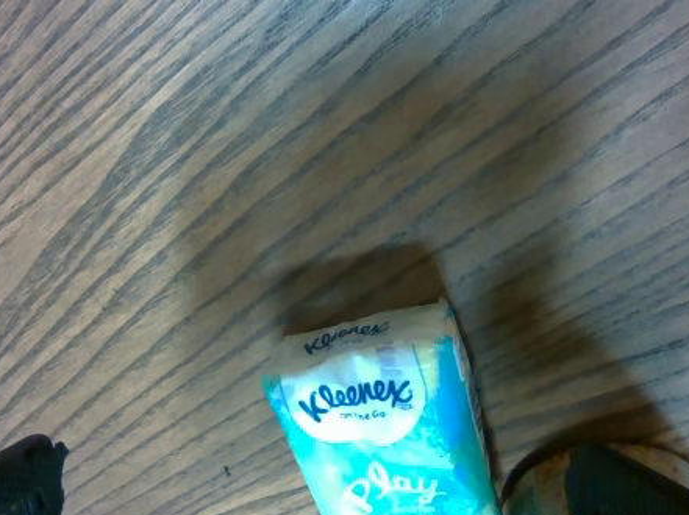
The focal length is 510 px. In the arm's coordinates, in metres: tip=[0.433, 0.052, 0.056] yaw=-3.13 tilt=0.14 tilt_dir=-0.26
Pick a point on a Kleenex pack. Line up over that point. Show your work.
Kleenex pack: pixel (367, 387)
Going straight down, the gripper lands at: (346, 361)
Offset right in the image ≈ 0.006 m
Offset up in the image ≈ -0.006 m
Image right, in the arm's axes = (cos(yaw), sin(yaw)) = (cos(-3.13), sin(-3.13)) = (-1.000, -0.012)
Image up, in the arm's axes = (-sin(yaw), cos(yaw)) = (0.012, -1.000)
Move = offset right × image right + offset up × image up = 0.006 × (-1.000, -0.012) + (-0.006) × (0.012, -1.000) = (-0.006, 0.006) m
New position = tip + move = (0.433, 0.052) + (-0.006, 0.006) = (0.427, 0.058) m
Distance to move = √((-0.006)² + 0.006²) = 0.008 m
Lined up already (within 0.02 m)? 0.008 < 0.02, so yes
